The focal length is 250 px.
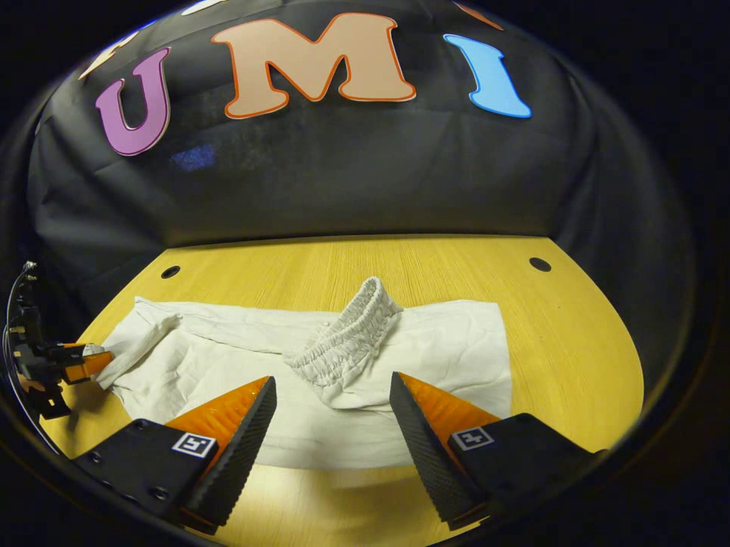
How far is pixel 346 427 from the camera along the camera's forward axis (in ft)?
0.619

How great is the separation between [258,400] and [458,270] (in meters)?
0.429

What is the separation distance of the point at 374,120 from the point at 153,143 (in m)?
0.500

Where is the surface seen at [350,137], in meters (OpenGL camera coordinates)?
(-0.017, 0.305, -0.410)

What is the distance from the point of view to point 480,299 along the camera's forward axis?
0.376 meters

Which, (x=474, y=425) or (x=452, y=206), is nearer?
(x=474, y=425)

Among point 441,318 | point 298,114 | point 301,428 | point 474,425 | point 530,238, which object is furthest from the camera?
point 530,238

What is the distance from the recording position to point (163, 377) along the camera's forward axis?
0.203 meters

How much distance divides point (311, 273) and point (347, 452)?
1.166 ft

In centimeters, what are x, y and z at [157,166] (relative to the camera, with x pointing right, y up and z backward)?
(-47.9, 30.4, -36.6)

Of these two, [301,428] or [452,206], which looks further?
[452,206]

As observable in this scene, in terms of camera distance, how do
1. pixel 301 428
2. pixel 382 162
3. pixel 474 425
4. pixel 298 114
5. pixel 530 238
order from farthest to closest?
pixel 530 238 → pixel 382 162 → pixel 298 114 → pixel 301 428 → pixel 474 425

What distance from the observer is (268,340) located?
0.938ft

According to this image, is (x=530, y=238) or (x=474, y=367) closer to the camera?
(x=474, y=367)

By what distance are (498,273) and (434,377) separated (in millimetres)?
324

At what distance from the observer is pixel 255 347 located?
27.2cm

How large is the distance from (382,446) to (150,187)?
2.448 ft

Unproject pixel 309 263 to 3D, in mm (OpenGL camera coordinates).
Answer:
(-111, 24, -483)

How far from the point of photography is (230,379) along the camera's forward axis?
229 mm

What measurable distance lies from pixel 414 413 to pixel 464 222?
0.545 metres

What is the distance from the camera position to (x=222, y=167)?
1.387ft

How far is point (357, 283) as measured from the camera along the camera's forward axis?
0.422 m

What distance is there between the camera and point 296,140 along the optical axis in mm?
408
